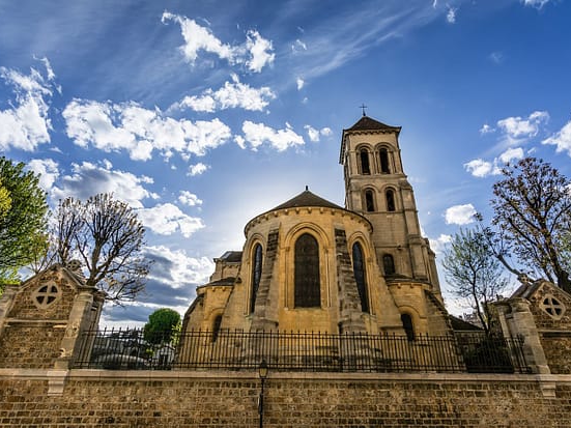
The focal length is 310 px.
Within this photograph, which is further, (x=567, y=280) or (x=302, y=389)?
(x=567, y=280)

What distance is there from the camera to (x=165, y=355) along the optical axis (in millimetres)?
10132

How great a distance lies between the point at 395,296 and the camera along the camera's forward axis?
17.7 m

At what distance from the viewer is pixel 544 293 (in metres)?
10.7

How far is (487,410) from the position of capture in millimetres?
8835

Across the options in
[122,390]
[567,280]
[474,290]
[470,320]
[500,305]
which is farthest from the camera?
[470,320]

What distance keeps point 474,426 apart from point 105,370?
34.9ft

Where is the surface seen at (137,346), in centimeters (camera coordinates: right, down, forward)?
(-460, 414, 971)

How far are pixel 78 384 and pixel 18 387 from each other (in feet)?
5.50

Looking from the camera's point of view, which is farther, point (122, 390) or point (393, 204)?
point (393, 204)

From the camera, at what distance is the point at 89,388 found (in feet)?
28.8

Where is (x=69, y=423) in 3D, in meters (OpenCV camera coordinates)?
(-5.80, 5.65, 8.44)

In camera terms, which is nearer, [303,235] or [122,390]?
[122,390]

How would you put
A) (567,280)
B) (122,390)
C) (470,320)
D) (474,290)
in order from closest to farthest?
(122,390), (567,280), (474,290), (470,320)

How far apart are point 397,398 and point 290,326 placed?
20.2 feet

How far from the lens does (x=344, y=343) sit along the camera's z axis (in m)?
12.5

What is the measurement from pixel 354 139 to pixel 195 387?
25299mm

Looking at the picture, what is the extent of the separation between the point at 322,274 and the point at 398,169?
16.0 metres

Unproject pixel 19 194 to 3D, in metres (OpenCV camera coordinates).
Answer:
(-12.94, -0.95, 15.28)

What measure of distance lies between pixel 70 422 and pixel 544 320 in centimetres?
1488

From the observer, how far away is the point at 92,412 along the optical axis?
28.0 feet

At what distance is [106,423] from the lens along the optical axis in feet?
27.8

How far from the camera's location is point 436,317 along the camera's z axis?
16.6 m
